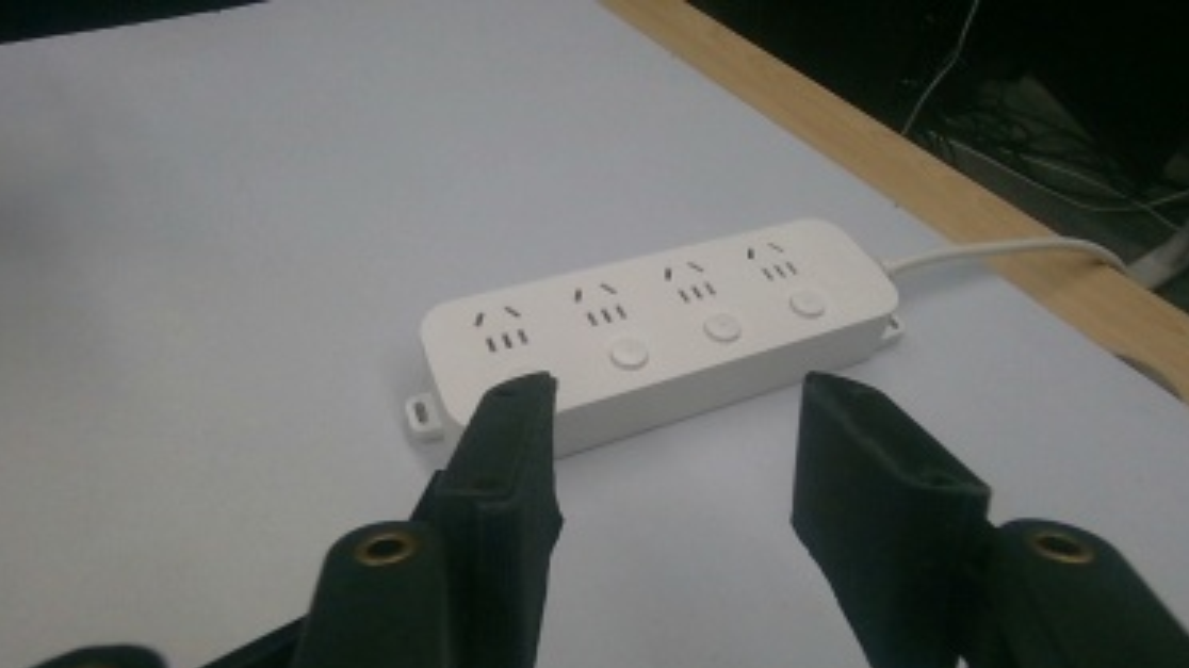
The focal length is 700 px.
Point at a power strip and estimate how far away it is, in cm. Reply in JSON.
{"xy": [672, 330], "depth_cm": 27.6}
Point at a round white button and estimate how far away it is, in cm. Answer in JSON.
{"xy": [628, 349], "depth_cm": 26.7}
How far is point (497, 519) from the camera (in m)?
0.072
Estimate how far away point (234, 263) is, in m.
0.325
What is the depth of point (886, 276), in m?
0.307
